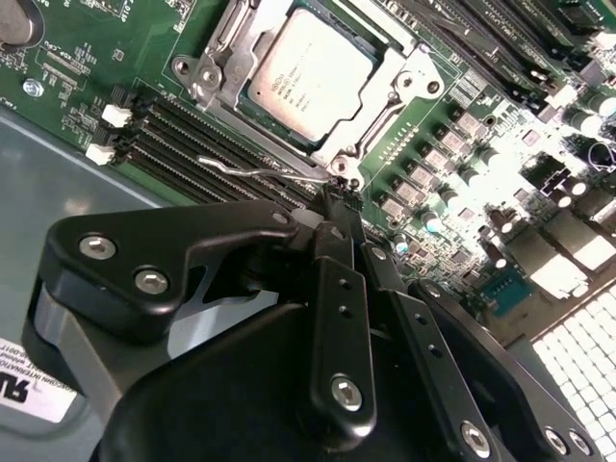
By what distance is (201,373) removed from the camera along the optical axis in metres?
0.063

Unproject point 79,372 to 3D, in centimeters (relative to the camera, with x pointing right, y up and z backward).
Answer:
(-4.2, -2.6, -6.9)

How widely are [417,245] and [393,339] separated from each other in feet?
0.405

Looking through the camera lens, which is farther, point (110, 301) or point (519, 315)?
point (519, 315)

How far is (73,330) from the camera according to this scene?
2.71 inches

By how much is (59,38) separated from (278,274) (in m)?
0.143

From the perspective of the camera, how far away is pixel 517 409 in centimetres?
8.5

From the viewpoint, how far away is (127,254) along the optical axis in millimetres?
74

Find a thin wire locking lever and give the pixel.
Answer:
(261, 171)

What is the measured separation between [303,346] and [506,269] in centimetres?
17.8

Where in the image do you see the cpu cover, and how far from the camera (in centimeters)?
[410, 81], 16.1 centimeters

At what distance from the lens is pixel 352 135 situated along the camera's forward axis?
0.172 m

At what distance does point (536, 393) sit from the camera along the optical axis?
0.090m

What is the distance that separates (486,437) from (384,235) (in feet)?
0.467

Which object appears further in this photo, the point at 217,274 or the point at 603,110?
the point at 603,110

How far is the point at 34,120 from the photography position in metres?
0.178

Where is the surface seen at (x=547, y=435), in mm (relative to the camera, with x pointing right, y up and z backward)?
(50, -43, -78)

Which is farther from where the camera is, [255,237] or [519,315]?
[519,315]

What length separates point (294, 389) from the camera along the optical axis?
2.68 inches
